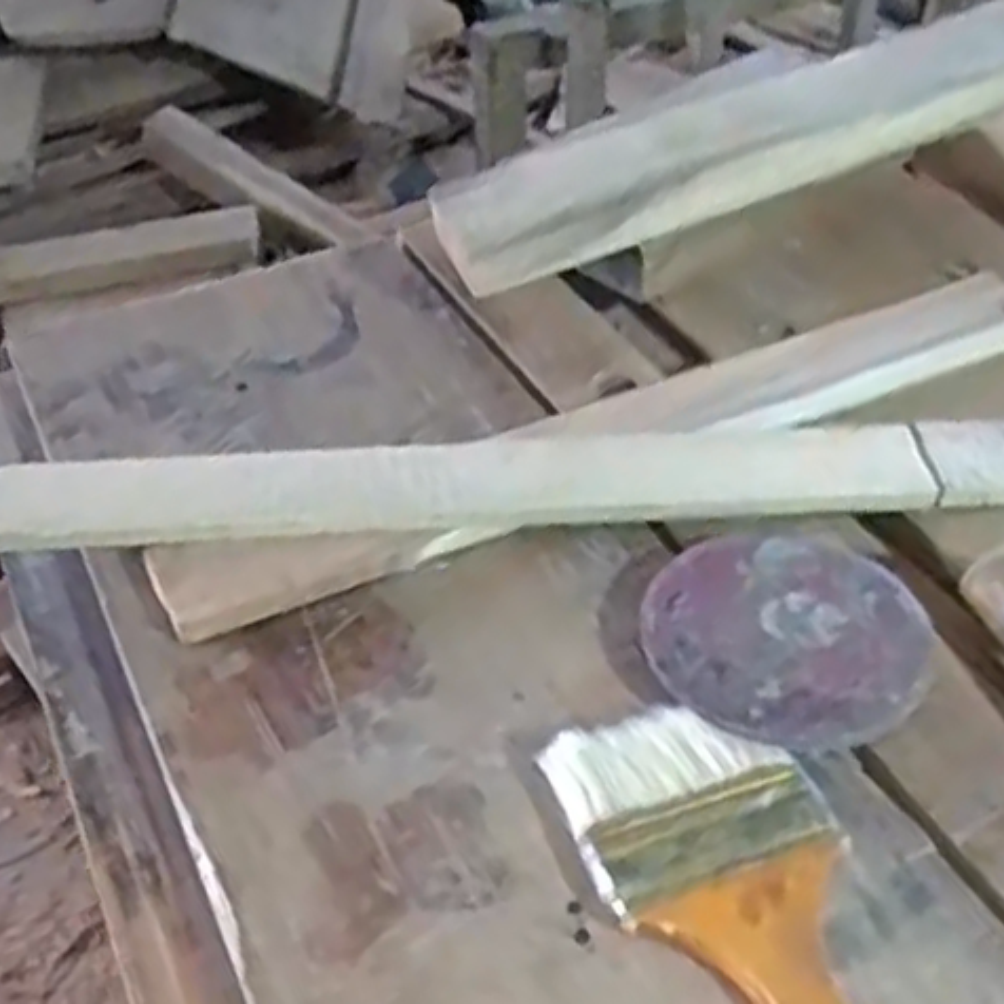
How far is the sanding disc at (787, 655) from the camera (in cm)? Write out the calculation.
Edge pixels: (639, 641), (935, 641)
Real size ≈ 10.1 cm
Size in pixels = 935 - 639 = 296 px
Focal length ≈ 1250 px
Distance from the camera = focal length * real size / size in pixels = 1250 * 10.1 / 296 = 42.7 cm
